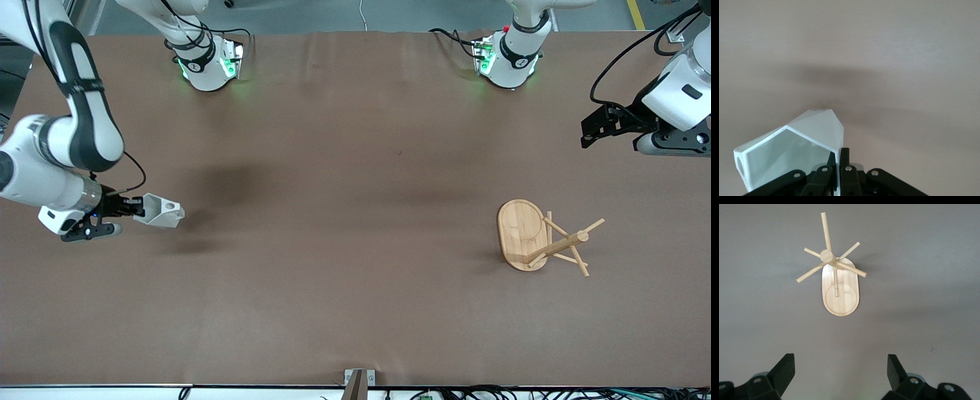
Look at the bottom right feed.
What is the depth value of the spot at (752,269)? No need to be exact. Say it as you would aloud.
Five hundred ninety-five millimetres

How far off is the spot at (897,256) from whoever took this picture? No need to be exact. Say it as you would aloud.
Five hundred eighty-two millimetres

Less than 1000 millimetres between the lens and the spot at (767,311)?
Yes

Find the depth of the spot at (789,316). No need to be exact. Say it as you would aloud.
Six hundred twenty-four millimetres

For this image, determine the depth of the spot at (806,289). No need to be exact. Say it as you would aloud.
Six hundred six millimetres

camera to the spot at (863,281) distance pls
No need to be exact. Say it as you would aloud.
Five hundred ninety-eight millimetres

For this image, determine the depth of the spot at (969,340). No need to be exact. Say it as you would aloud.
Six hundred thirty-two millimetres

